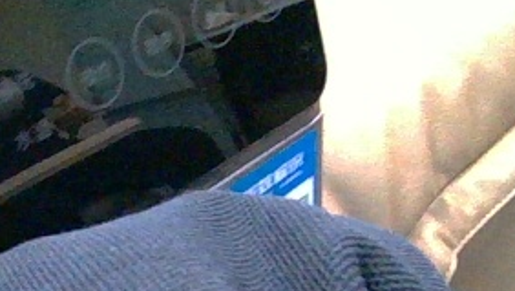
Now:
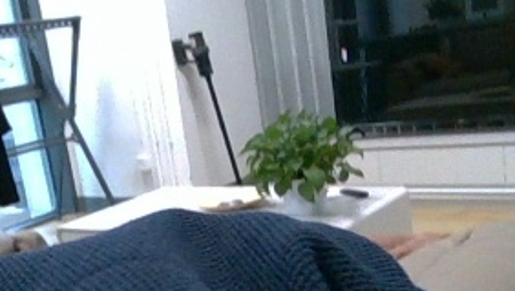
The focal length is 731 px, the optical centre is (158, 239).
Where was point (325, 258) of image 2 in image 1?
on the gripper
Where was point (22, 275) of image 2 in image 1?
on the gripper
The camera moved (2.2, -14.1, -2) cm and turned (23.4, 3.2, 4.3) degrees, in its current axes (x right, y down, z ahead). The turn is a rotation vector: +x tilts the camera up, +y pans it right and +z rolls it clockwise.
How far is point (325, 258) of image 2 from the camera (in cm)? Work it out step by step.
Match in image 1: it moves with the camera, so can't triangulate
Depth by eye ≈ 8.5 cm
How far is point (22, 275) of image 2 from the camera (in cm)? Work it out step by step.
Match in image 1: it moves with the camera, so can't triangulate
Depth by eye ≈ 8.7 cm
